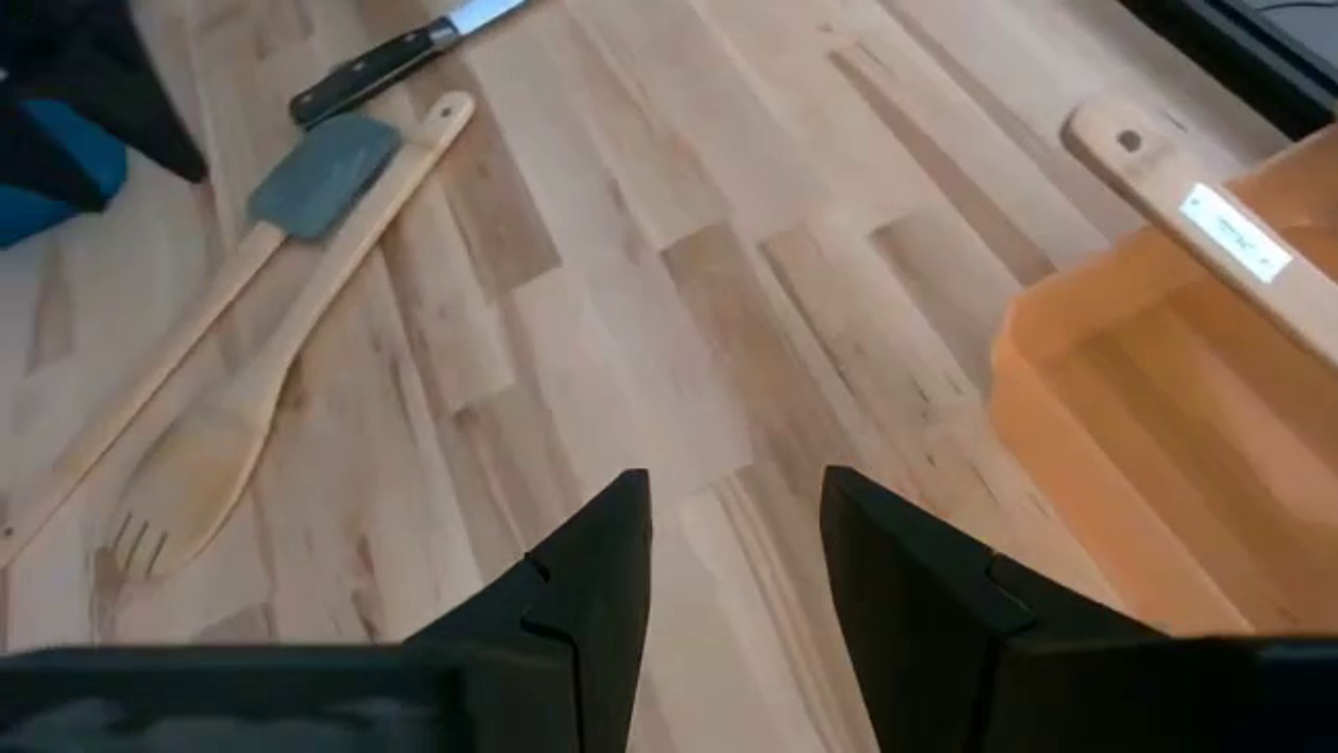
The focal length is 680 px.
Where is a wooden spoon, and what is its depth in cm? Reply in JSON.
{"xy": [189, 482], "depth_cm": 32.0}
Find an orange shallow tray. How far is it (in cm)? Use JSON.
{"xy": [1163, 406], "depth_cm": 26.6}
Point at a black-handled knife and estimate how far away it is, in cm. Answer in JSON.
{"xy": [379, 70], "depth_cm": 41.7}
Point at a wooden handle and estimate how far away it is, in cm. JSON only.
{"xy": [1121, 139], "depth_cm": 22.0}
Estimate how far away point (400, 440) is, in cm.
32.1
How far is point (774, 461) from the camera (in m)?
0.285
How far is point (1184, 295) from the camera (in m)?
0.282
